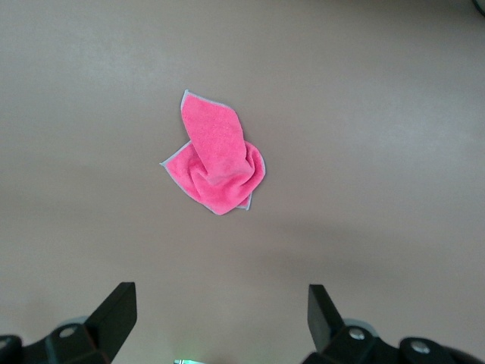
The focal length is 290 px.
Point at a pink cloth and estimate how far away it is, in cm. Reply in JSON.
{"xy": [217, 168], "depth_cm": 55.9}
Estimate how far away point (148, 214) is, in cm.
60.3
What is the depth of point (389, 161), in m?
0.603
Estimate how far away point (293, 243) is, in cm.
62.9
